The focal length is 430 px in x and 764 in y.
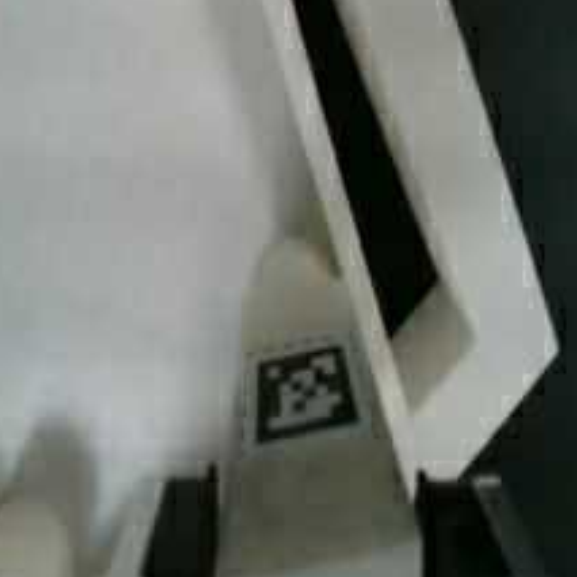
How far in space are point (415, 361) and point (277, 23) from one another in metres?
0.077

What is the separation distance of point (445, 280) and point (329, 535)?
0.090 metres

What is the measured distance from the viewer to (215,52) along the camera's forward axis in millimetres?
133

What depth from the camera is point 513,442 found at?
0.171 meters

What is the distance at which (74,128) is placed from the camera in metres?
0.135

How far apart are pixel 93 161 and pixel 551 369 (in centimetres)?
17.1

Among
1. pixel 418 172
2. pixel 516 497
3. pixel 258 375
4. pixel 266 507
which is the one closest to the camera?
pixel 266 507

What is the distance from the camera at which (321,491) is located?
7.2 centimetres

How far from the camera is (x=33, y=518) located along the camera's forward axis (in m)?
0.157

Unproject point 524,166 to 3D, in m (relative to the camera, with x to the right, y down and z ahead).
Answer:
(0.082, -0.024, 0.149)

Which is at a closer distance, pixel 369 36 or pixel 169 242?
pixel 369 36

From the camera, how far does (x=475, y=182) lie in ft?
0.396

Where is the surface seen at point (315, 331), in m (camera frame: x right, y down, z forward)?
(0.007, 0.006, 0.107)

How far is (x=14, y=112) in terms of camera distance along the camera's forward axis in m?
0.132

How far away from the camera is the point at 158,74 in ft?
0.436

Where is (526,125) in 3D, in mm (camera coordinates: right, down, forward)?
(82, -31, 147)

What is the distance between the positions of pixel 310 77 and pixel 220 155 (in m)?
0.038

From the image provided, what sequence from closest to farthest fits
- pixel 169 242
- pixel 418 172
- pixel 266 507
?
pixel 266 507 < pixel 418 172 < pixel 169 242

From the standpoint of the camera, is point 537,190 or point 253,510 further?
point 537,190

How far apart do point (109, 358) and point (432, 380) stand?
10.9 centimetres

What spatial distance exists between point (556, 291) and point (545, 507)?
5.4 centimetres

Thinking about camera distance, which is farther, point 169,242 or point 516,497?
point 516,497

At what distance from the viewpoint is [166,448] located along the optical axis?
0.160 m
